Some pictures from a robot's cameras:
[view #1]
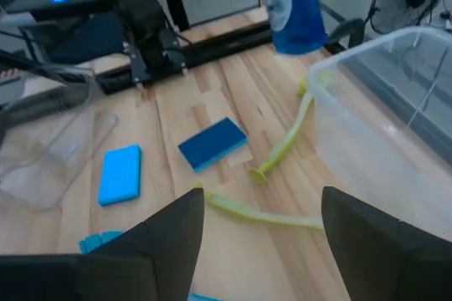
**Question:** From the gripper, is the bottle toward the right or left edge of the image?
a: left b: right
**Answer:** b

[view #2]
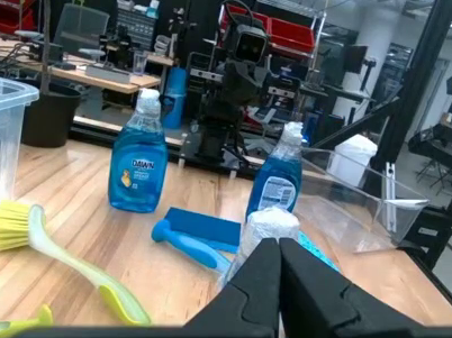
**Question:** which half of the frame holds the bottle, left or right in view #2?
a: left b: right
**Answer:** a

